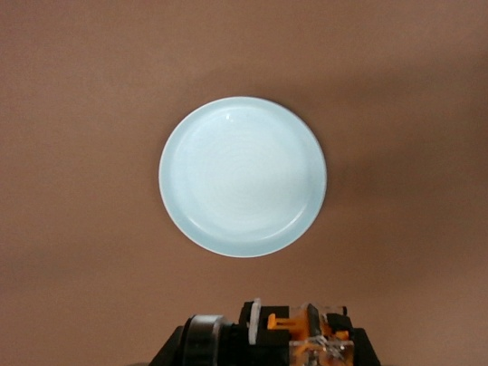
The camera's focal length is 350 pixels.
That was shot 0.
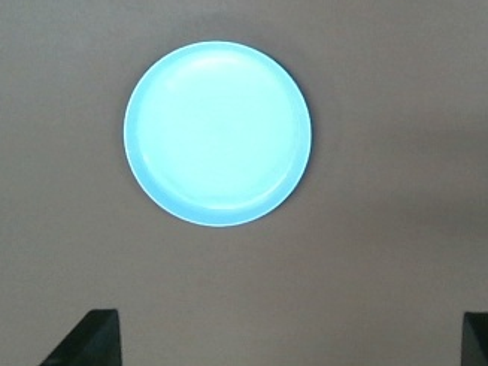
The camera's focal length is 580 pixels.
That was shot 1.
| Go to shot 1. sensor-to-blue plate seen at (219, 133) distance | 58.9 centimeters |
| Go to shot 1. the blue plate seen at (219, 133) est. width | 18.8 centimeters |
